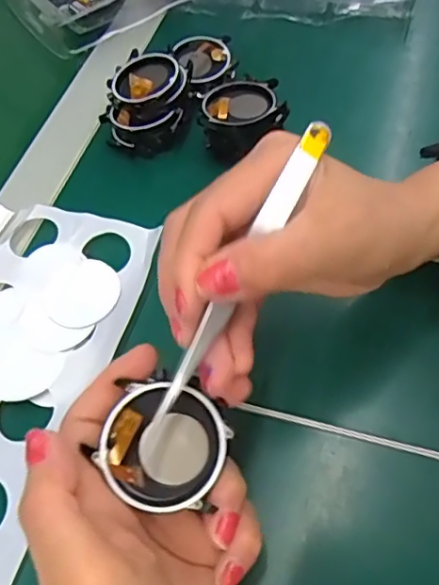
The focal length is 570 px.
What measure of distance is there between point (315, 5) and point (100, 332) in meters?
0.303

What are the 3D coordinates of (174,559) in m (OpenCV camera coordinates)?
(-0.016, 0.097, 0.218)

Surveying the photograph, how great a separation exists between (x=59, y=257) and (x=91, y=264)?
2.0 centimetres

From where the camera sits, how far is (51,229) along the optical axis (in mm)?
340

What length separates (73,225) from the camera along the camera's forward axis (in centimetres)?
33.8

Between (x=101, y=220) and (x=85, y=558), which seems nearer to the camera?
(x=85, y=558)

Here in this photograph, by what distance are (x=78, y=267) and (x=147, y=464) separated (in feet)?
0.473

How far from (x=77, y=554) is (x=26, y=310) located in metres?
0.169

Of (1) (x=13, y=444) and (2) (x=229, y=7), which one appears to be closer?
(1) (x=13, y=444)

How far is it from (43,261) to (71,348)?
0.059m

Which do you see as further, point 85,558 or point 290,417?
point 290,417

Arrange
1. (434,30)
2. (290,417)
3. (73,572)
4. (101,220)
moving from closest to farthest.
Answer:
(73,572)
(290,417)
(101,220)
(434,30)

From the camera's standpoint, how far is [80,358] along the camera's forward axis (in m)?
0.299

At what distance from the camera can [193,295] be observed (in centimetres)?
19.1

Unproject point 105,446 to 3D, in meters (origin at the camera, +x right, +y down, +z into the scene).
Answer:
(-0.040, 0.054, 0.210)

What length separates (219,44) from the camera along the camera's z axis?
1.299ft

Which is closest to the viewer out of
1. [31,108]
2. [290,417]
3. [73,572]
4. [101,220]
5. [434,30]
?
[73,572]

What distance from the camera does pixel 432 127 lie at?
1.154 feet

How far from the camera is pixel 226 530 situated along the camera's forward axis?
207 millimetres

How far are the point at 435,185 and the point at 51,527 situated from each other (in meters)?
0.197

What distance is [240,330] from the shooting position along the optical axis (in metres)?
0.212

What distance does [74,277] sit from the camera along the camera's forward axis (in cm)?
32.2

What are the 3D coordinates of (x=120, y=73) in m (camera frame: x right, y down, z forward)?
(-0.065, -0.144, 0.367)
